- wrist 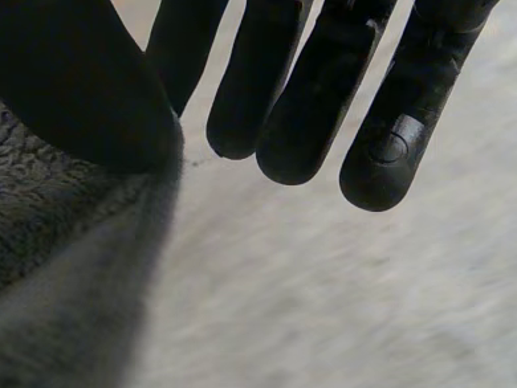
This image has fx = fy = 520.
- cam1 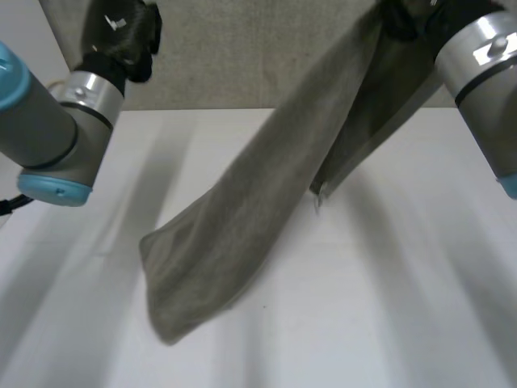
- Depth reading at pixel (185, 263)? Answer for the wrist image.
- Roughly 61.7 cm
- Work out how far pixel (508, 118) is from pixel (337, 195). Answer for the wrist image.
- Roughly 23.3 cm
